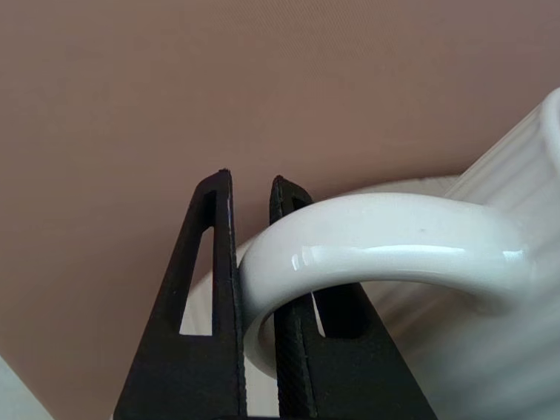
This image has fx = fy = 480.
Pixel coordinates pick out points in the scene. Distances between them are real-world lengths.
Going straight from point column 58, row 161 to point column 424, row 102 covers 28.9 cm.
Along the camera's viewing axis, point column 530, row 21 is 35.6 cm out.
The camera is separated from point column 58, row 161 by 35.3 cm.
